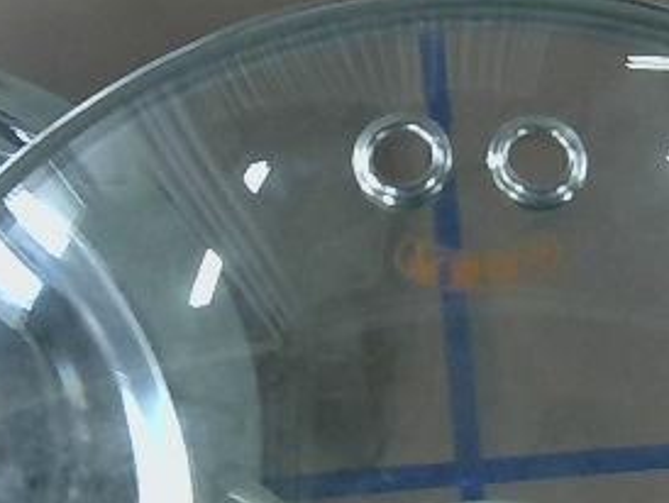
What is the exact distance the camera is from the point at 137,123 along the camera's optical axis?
0.678ft

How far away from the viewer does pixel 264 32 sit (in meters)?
0.203

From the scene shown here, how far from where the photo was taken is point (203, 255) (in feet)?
0.765

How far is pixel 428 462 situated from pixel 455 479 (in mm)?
28

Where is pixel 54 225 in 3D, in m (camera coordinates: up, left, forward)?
(0.005, 0.052, 0.214)

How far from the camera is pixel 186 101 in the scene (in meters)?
0.207

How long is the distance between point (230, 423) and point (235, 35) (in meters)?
0.109

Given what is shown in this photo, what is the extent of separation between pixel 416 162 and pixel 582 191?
3.5cm

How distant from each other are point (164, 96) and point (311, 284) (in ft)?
0.217

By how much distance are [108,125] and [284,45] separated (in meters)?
0.035

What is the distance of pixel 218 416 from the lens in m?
0.272

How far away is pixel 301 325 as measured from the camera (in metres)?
0.267

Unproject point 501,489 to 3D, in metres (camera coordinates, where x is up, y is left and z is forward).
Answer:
(-0.083, -0.059, 0.393)

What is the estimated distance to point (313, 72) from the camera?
21.0cm

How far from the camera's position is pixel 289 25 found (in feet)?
0.666

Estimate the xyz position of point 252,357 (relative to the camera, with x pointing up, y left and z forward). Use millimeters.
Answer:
(-25, 19, 265)

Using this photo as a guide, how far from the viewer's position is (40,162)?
8.08 inches

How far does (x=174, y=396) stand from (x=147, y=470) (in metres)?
0.020
